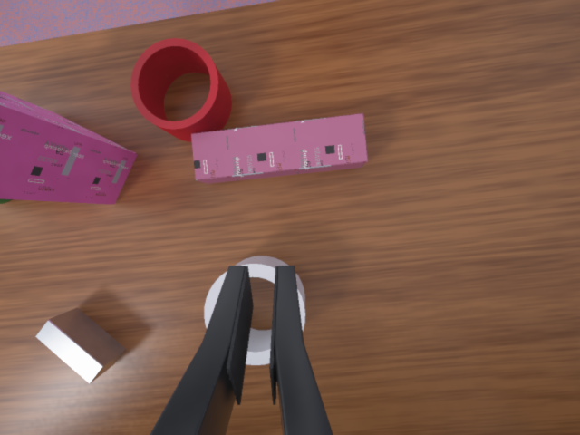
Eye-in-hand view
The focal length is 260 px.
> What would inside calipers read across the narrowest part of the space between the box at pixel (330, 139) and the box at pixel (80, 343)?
22.3 cm.
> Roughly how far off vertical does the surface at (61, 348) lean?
90 degrees.
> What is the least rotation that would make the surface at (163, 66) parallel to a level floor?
90 degrees.
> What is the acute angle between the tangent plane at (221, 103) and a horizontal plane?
90 degrees.
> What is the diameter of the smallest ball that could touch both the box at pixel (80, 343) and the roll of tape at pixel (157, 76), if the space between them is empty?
24.4 cm.
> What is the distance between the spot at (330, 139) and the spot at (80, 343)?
35.3 cm.
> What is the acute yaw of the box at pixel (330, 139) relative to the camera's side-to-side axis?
5 degrees.
